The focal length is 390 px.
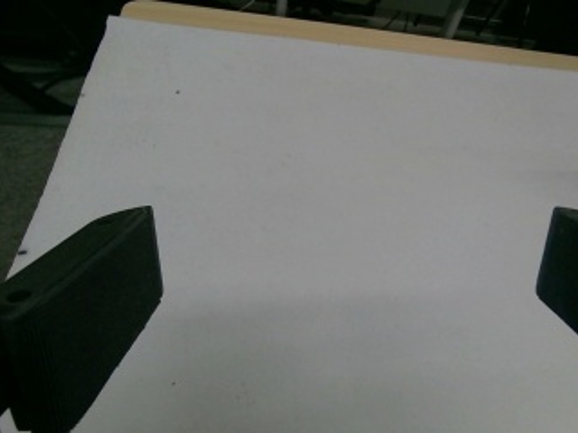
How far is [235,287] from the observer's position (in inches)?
7.40

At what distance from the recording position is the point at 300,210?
8.90 inches

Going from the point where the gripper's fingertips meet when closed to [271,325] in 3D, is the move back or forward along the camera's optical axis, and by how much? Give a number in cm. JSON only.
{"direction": "forward", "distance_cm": 6.7}

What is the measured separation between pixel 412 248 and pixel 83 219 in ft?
0.568

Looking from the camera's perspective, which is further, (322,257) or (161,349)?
(322,257)

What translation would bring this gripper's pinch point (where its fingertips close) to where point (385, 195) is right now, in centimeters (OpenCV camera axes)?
(4.2, -1.5, 13.4)

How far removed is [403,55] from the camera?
38.5 centimetres

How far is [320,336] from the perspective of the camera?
176 millimetres

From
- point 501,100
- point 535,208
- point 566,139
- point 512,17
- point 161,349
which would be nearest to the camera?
point 161,349

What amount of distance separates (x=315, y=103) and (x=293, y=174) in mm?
85

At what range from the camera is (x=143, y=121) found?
10.20 inches

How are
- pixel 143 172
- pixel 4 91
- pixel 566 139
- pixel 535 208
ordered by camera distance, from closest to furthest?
pixel 143 172 < pixel 535 208 < pixel 566 139 < pixel 4 91

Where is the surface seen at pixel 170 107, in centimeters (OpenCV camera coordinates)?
(-8.0, -7.4, 27.4)

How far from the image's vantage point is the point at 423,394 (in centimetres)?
16.4

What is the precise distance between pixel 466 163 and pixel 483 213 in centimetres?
5.1

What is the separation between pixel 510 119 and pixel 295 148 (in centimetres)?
20.7

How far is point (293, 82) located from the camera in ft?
1.051

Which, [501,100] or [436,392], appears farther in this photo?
[501,100]

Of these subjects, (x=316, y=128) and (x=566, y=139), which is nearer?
(x=316, y=128)

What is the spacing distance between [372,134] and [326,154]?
4.7 cm

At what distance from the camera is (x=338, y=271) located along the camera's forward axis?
0.201 meters

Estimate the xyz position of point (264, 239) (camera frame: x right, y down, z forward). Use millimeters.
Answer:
(-12, 12, 209)

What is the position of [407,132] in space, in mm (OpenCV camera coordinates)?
(91, -65, 295)

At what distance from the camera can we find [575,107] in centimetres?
36.6

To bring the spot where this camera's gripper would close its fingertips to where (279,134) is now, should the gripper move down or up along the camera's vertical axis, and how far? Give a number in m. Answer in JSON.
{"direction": "up", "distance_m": 0.058}

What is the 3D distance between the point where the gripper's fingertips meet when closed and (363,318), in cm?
9.0

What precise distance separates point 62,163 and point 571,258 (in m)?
0.239
